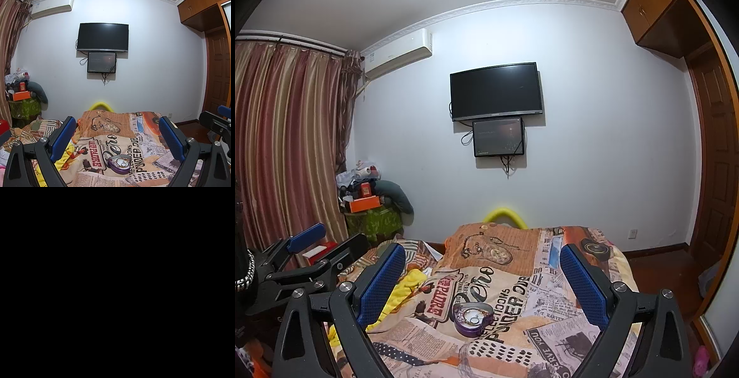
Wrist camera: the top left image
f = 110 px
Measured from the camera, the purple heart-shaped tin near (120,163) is 376 millimeters away.
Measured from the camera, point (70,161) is 396 millimeters away.
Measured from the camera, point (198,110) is 1859 millimeters away.
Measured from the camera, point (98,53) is 1408 millimeters away.
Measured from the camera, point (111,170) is 352 millimeters away.
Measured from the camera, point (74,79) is 1520 millimeters away.
